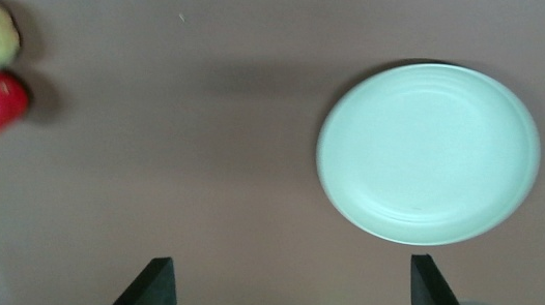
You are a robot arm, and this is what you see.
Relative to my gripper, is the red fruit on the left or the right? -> left
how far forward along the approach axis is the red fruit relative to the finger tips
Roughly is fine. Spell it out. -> eleven inches
